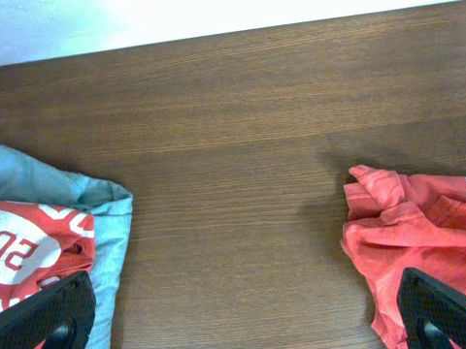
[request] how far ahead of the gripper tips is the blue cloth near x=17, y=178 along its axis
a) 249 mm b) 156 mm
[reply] a
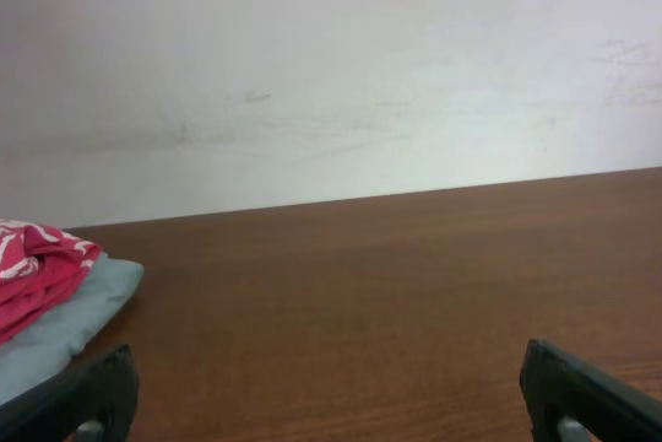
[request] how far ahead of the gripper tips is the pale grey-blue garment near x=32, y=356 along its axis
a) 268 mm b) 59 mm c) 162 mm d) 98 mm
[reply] c
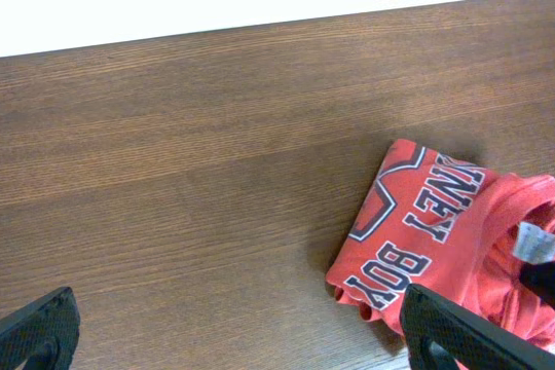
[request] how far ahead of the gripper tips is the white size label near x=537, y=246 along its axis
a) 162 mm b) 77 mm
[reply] a
